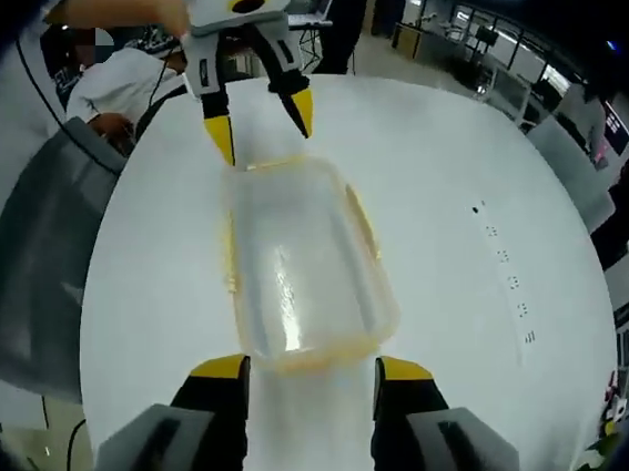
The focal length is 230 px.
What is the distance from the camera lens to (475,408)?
0.156 m

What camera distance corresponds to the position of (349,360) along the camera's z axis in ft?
0.632

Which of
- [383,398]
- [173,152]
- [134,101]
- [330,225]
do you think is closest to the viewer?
[383,398]

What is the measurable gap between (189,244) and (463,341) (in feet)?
1.092

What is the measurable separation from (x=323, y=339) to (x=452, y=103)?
712 mm

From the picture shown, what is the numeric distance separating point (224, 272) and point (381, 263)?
169 mm

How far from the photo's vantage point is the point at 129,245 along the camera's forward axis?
0.242 m

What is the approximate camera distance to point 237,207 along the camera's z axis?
0.912 ft

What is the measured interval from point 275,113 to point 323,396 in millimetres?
448

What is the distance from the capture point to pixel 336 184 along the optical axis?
304 mm

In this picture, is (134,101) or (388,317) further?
(134,101)

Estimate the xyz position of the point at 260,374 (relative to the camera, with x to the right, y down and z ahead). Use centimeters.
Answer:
(-4.9, 12.6, 18.2)

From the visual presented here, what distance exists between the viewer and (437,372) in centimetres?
18.3

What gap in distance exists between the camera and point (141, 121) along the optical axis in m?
0.599

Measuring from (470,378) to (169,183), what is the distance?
0.473m

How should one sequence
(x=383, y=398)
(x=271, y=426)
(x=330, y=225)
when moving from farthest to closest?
(x=330, y=225) → (x=271, y=426) → (x=383, y=398)

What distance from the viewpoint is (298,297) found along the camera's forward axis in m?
0.223

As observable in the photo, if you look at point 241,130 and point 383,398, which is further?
point 241,130

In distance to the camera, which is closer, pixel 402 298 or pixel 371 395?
pixel 371 395

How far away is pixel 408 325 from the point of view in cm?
21.1

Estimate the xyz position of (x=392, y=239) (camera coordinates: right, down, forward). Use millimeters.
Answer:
(91, 5, 263)

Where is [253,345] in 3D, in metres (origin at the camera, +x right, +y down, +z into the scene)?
(-0.057, 0.103, 0.196)

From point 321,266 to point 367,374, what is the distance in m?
0.119
